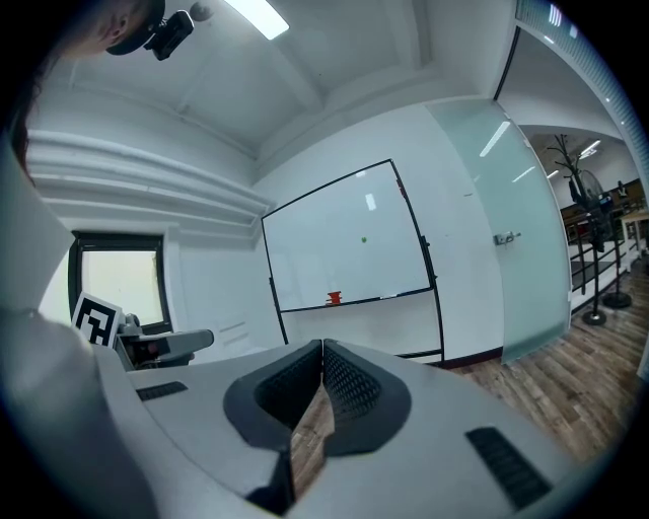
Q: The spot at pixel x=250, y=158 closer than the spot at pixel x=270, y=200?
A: no
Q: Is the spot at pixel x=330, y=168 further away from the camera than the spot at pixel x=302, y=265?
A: yes
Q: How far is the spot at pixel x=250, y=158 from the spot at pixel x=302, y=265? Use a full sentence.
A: The distance of the spot at pixel x=250, y=158 from the spot at pixel x=302, y=265 is about 2.15 m.
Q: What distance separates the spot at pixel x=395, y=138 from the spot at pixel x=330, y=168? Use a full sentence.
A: The vector from the spot at pixel x=395, y=138 to the spot at pixel x=330, y=168 has a length of 0.72 m.
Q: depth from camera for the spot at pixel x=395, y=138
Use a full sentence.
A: The spot at pixel x=395, y=138 appears at a camera distance of 1.15 m.
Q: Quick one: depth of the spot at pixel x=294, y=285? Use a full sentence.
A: In camera coordinates, the spot at pixel x=294, y=285 has a depth of 1.24 m.
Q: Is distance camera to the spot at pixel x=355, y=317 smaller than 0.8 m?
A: no
